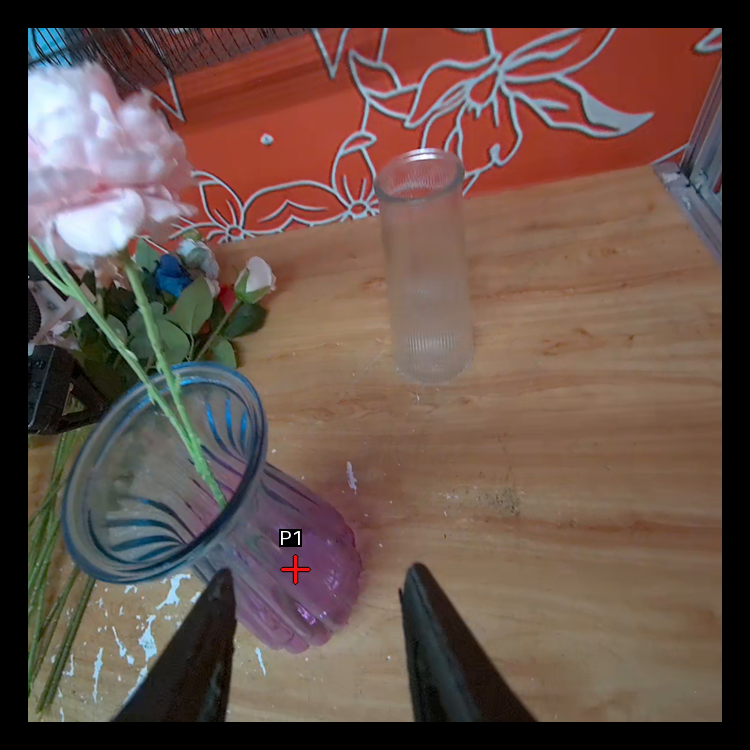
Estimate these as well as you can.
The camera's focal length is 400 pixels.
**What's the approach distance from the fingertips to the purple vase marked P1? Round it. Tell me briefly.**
10 centimeters or so.

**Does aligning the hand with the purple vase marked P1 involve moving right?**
No

